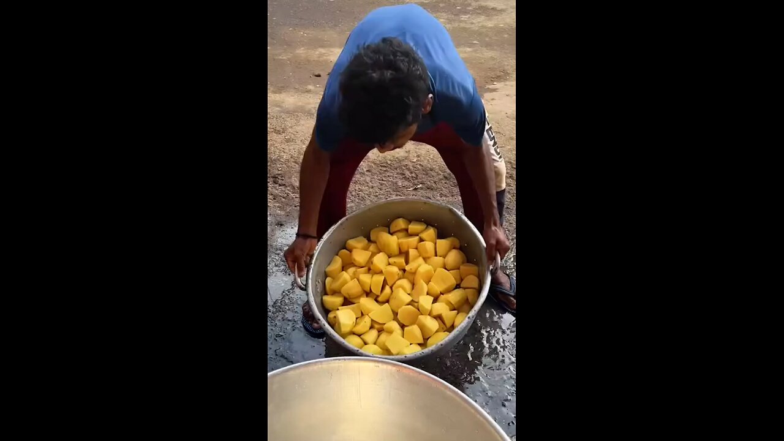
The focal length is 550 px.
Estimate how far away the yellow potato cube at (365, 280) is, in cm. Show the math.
Opposite edges: (366, 267), (364, 291)
Physical size ~ 8.7 cm
Apparent size = sqrt((366 - 364)**2 + (291 - 267)**2) = 24 px
Depth = focal length * physical size / apparent size = 550 * 8.7 / 24 = 199.4 cm
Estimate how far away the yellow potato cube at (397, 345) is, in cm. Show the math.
Opposite edges: (385, 341), (404, 353)
Physical size ~ 7.6 cm
Apparent size = sqrt((404 - 385)**2 + (353 - 341)**2) = 22 px
Depth = focal length * physical size / apparent size = 550 * 7.6 / 22 = 190.0 cm
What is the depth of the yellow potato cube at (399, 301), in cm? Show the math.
Opposite edges: (407, 293), (392, 310)
Physical size ~ 8.2 cm
Apparent size = sqrt((407 - 392)**2 + (310 - 293)**2) = 23 px
Depth = focal length * physical size / apparent size = 550 * 8.2 / 23 = 196.1 cm
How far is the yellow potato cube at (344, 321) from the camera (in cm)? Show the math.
Opposite edges: (345, 308), (345, 335)
Physical size ~ 9.0 cm
Apparent size = 335 - 308 = 27 px
Depth = focal length * physical size / apparent size = 550 * 9.0 / 27 = 183.3 cm
